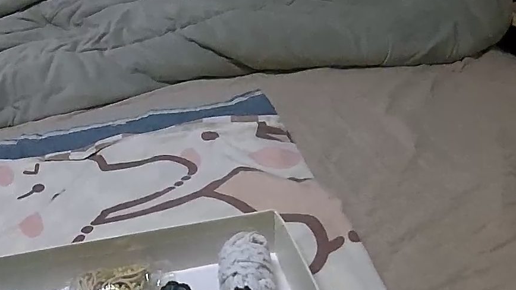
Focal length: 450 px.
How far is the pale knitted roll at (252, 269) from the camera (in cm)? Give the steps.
Real span ≈ 4.7 cm
Edges: (217, 269), (273, 269)
Span in the image = 273 − 217 = 56 px
Distance from the camera = focal length × real span / span in the image = 450 × 4.7 / 56 = 37.8 cm
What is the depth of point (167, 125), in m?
0.651
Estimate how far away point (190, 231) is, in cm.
40.0
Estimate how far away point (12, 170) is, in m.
0.563
